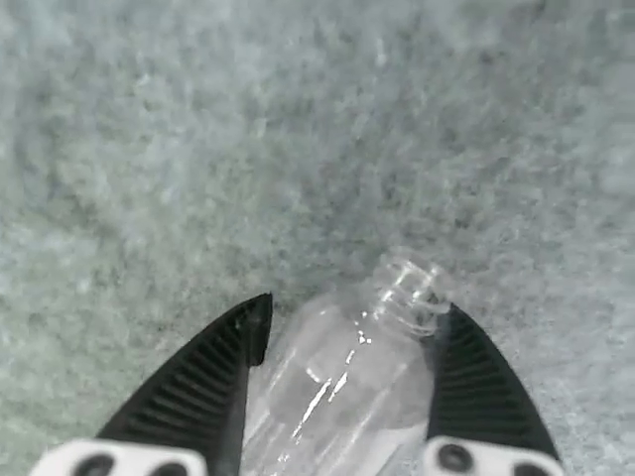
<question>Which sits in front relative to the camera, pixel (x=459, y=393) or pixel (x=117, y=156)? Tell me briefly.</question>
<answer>Looking at pixel (x=459, y=393) and pixel (x=117, y=156), what sits nearer the lens is pixel (x=459, y=393).</answer>
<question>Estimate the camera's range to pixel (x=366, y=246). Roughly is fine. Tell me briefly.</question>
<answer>Pixel (x=366, y=246) has a depth from the camera of 0.12 meters.</answer>
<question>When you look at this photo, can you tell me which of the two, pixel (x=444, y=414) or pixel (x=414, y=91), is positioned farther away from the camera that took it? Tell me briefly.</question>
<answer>Of pixel (x=444, y=414) and pixel (x=414, y=91), the more remote from the camera is pixel (x=414, y=91).</answer>
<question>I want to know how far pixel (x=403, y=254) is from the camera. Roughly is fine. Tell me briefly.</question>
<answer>Pixel (x=403, y=254) lies at roughly 0.13 meters from the camera.</answer>
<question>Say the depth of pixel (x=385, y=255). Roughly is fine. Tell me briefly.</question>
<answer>Along the camera's viewing axis, pixel (x=385, y=255) is 0.13 meters out.</answer>
